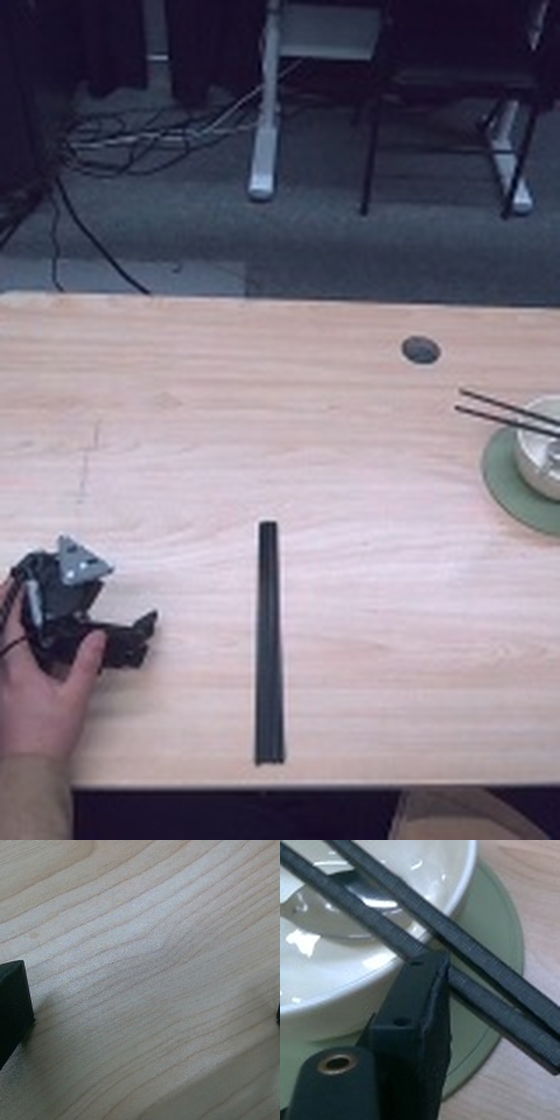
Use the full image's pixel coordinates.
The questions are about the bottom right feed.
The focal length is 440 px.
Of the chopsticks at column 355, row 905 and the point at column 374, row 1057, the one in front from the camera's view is the point at column 374, row 1057.
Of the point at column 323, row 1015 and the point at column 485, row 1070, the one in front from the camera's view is the point at column 323, row 1015.
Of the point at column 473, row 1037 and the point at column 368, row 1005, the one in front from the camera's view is the point at column 368, row 1005.
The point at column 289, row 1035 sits 13.4 cm from the camera.
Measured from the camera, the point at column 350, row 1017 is 13.0 cm away.
